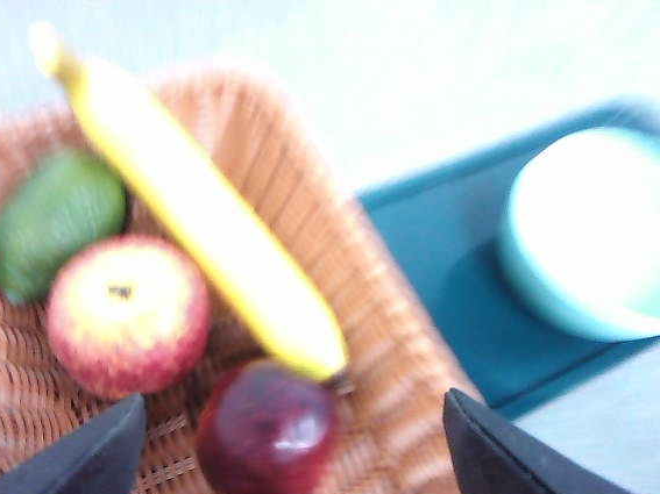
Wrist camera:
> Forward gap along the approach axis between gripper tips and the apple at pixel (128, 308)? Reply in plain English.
Only counting the approach direction, the apple at pixel (128, 308) is forward of the fingertip plane by 9.4 centimeters.
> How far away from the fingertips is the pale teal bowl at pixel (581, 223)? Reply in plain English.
Measured at the fingertips, my distance to the pale teal bowl at pixel (581, 223) is 30.3 centimeters.
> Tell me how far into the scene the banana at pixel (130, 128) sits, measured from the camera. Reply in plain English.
The banana at pixel (130, 128) is at a depth of 25.2 centimeters.
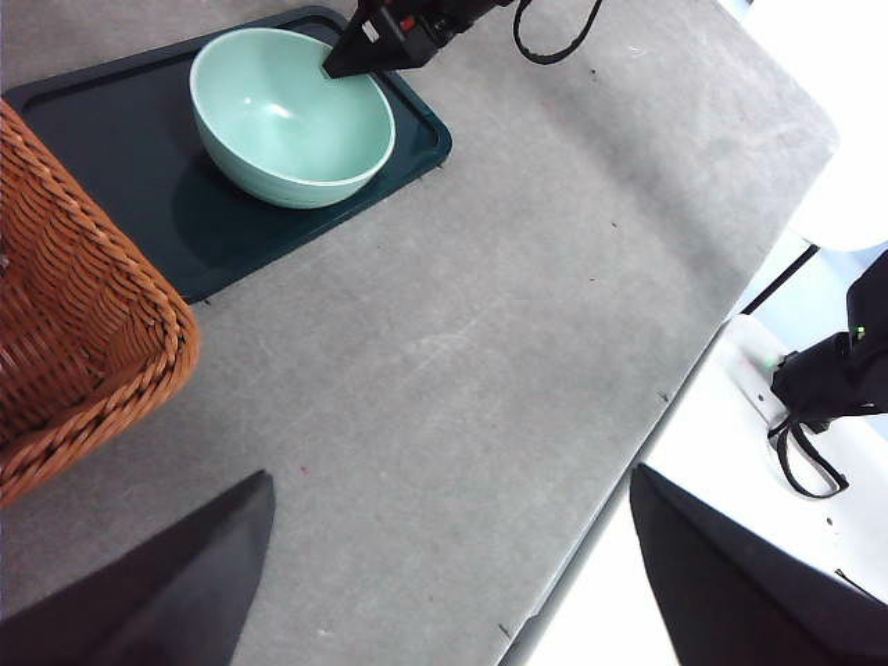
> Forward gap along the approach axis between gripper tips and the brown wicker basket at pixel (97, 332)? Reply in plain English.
Only counting the approach direction, the brown wicker basket at pixel (97, 332) is forward of the fingertip plane by 18.1 centimeters.
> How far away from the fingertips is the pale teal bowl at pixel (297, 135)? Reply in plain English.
Measured at the fingertips, my distance to the pale teal bowl at pixel (297, 135) is 37.1 centimeters.
